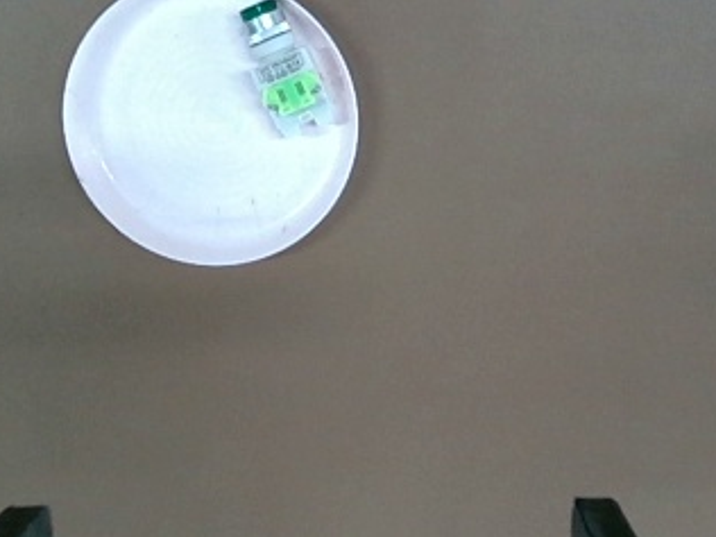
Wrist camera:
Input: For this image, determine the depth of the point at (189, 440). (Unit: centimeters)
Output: About 62.4 cm from the camera.
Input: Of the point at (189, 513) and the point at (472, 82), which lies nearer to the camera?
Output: The point at (472, 82) is closer to the camera.
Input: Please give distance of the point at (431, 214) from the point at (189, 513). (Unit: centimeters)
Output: Around 27.6 cm, point to point.
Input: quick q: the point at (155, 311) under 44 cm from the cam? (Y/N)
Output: N
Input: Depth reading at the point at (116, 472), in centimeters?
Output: Estimated at 63.3 cm.
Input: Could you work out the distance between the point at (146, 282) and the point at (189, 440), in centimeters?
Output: I get 11.7 cm.
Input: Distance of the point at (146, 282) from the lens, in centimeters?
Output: The camera is 59.1 cm from the point at (146, 282).
